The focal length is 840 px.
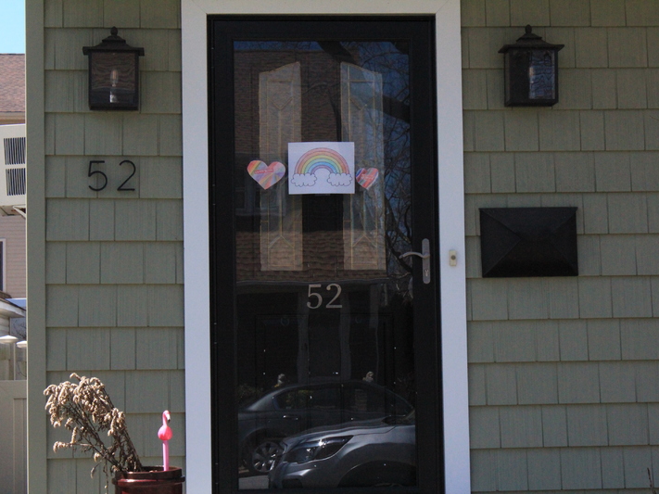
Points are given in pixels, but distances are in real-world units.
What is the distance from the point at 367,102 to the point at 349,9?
1.40 ft

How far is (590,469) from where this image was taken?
3.78 m

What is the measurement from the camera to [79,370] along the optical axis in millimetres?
3661

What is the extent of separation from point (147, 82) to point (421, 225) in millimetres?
1385

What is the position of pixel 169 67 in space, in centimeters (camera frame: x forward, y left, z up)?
(379, 72, 81)

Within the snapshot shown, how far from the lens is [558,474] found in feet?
12.4

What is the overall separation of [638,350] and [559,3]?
164 centimetres

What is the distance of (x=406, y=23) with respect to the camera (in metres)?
3.88

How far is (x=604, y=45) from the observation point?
394 cm

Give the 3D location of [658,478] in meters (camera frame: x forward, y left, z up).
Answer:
(3.80, -1.47, -1.04)

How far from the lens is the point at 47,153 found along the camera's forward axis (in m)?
3.72

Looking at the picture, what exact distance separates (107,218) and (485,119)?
1752 millimetres

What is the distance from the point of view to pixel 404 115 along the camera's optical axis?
3.86 m

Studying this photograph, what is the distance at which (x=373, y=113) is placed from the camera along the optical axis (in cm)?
386

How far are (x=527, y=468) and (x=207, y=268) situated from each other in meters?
1.68

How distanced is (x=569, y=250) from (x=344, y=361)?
3.70 ft

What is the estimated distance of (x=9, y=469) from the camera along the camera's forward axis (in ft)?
18.2

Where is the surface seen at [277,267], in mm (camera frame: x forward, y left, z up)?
(3766, 231, -91)
